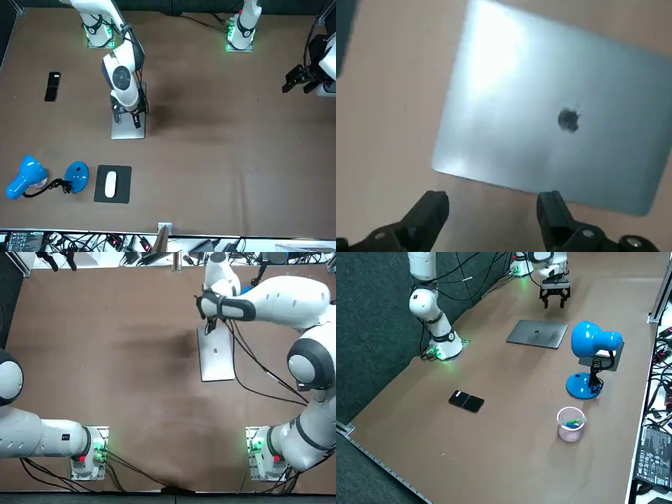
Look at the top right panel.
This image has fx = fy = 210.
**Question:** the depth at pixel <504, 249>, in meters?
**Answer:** 0.299

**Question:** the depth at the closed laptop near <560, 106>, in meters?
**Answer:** 0.279

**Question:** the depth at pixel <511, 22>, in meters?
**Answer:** 0.262

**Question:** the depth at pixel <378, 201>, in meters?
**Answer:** 0.280

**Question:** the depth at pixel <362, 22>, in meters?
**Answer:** 0.257

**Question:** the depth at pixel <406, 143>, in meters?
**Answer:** 0.275

